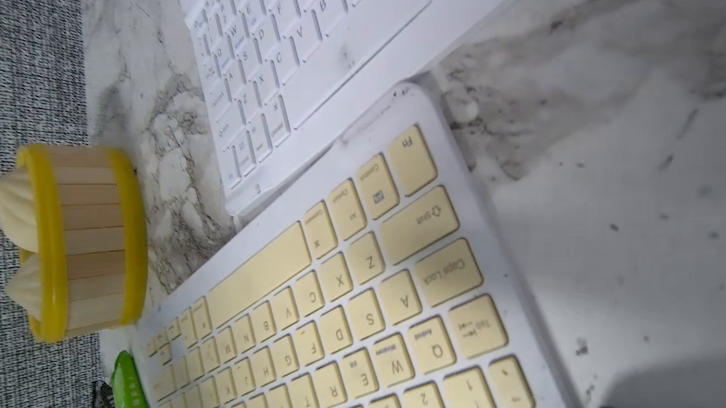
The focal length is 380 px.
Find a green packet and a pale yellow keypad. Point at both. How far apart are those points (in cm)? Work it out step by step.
Green packet: pixel (131, 404), depth: about 31.8 cm
Pale yellow keypad: pixel (350, 222), depth: about 13.4 cm
Difference across the image: about 26.1 cm
Depth difference = 31.8 - 13.4 = 18.4 cm
Straight-line distance = sqrt(difference across the image^2 + depth difference^2) = sqrt(26.1^2 + 18.4^2) = 31.9 cm
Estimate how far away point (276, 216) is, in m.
0.165
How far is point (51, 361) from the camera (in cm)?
49.0
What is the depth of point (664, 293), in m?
0.078
